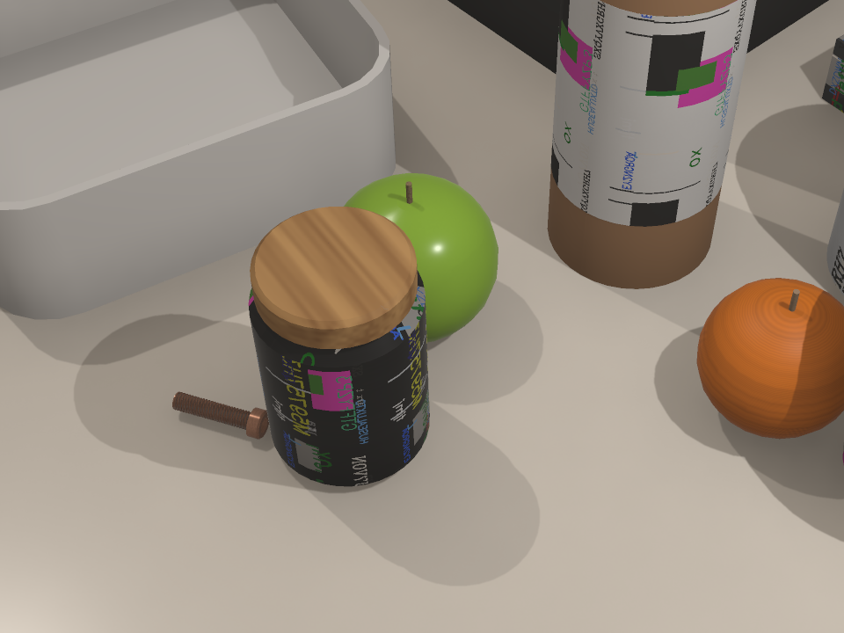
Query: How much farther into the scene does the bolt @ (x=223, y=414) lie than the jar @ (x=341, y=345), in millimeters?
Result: 83
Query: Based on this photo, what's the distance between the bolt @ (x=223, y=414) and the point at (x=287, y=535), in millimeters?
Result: 61
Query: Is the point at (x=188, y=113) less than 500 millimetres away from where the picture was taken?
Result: Nope
